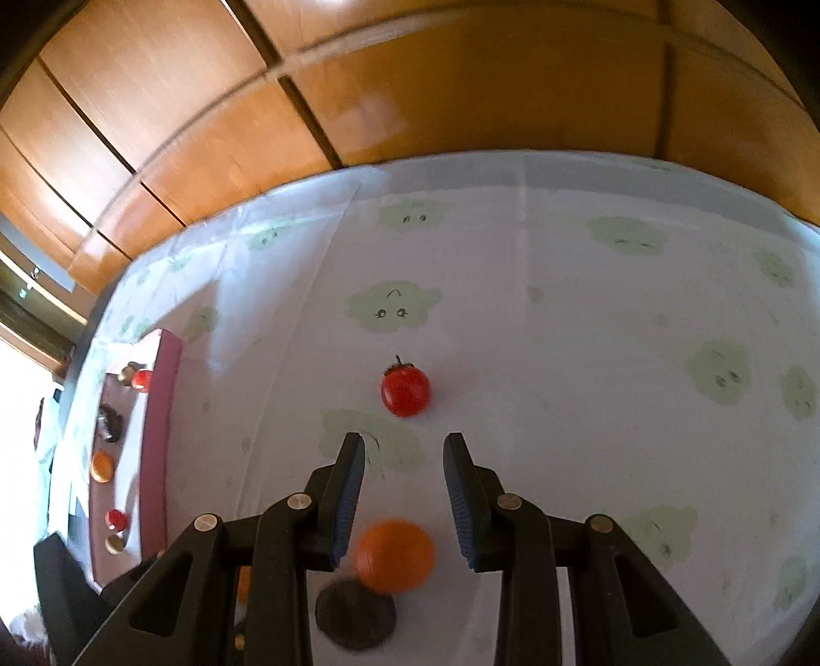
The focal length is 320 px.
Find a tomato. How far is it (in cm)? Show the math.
Location: (405, 387)
Endpoints: (384, 375), (426, 406)
Size in the image = sqrt((426 - 384)**2 + (406 - 375)**2) = 52 px
True size ~ 2.9 cm
Depth = focal length * true size / size in the image = 320 * 2.9 / 52 = 17.8 cm
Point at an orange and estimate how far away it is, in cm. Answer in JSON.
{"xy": [394, 556], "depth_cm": 12.2}
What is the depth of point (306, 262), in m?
0.27
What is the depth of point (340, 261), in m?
0.26
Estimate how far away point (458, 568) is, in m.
0.14
